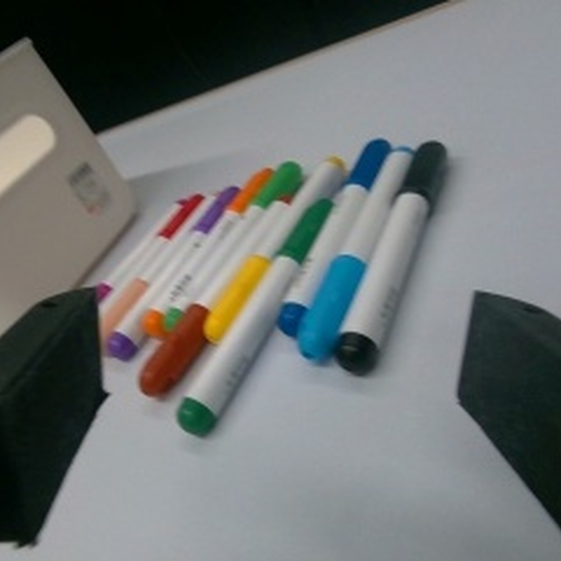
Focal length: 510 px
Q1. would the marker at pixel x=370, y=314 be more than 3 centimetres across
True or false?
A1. False.

